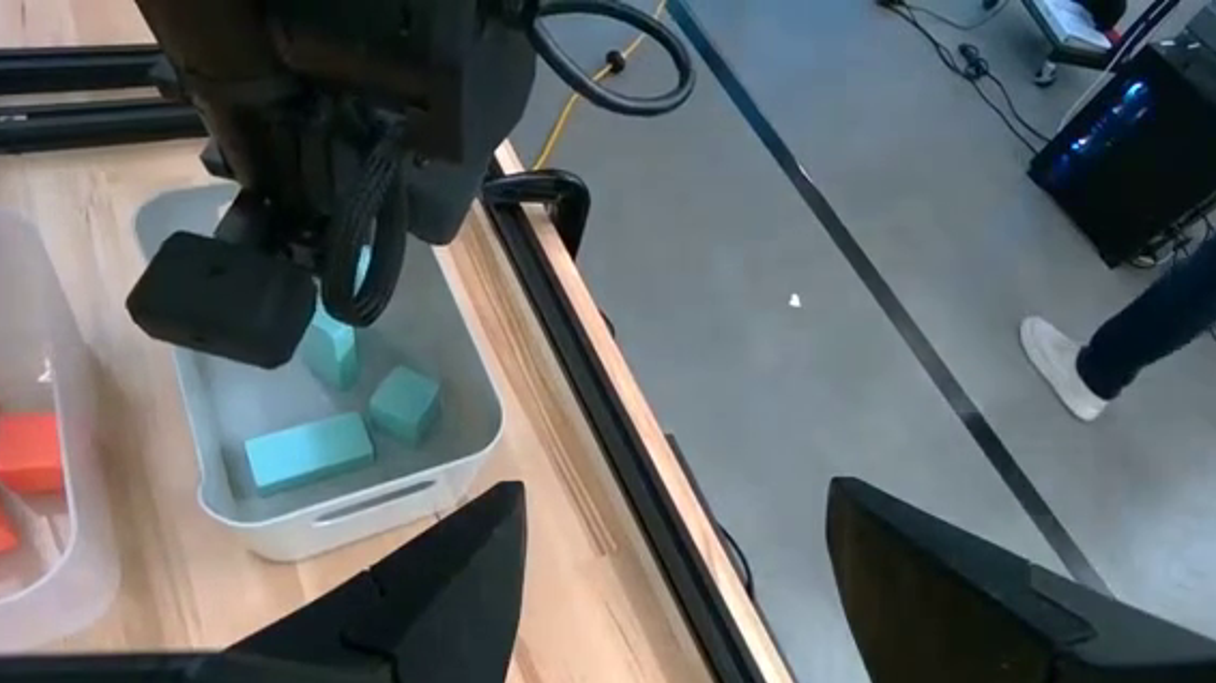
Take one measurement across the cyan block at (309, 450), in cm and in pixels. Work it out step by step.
Actual size ≈ 3.1 cm
Edge pixels: (302, 426), (318, 480)
Apparent size = √((318 − 302)² + (480 − 426)²) = 56 px
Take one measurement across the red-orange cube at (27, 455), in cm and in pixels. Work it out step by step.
Actual size ≈ 3.7 cm
Edge pixels: (27, 415), (27, 492)
Apparent size = 492 − 415 = 77 px
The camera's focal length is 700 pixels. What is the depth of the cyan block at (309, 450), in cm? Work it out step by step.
Distance = focal length × actual size / apparent size = 700 × 3.1 / 56 = 38.8 cm
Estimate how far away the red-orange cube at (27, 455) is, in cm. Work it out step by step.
Distance = focal length × actual size / apparent size = 700 × 3.7 / 77 = 33.6 cm
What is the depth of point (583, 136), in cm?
193.0
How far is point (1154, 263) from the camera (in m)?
2.330
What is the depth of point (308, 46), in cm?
20.2
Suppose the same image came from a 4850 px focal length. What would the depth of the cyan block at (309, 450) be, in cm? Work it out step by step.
Distance = focal length × actual size / apparent size = 4850 × 3.1 / 56 = 268.5 cm
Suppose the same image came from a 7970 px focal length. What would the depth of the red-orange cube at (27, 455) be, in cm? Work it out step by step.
Distance = focal length × actual size / apparent size = 7970 × 3.7 / 77 = 383.0 cm
